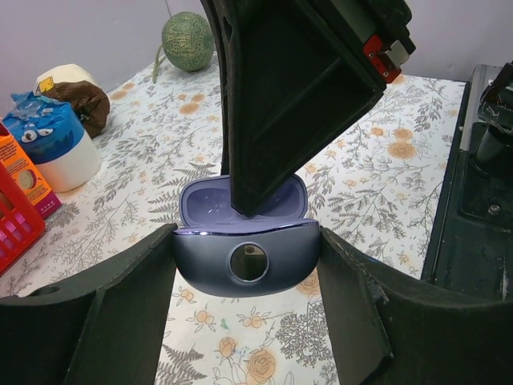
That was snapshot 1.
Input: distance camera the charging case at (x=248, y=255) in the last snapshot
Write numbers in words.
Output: Twelve centimetres
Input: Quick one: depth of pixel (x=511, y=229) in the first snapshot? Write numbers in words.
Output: Thirty-seven centimetres
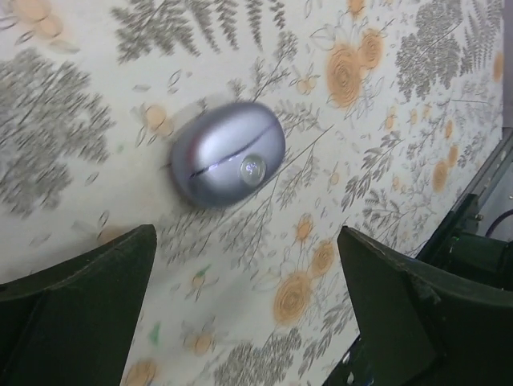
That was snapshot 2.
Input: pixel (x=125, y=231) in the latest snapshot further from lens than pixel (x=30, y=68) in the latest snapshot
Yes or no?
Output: Yes
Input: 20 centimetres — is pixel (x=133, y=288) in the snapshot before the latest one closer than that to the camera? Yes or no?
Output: Yes
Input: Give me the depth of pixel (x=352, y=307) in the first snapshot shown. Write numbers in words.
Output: Nine centimetres
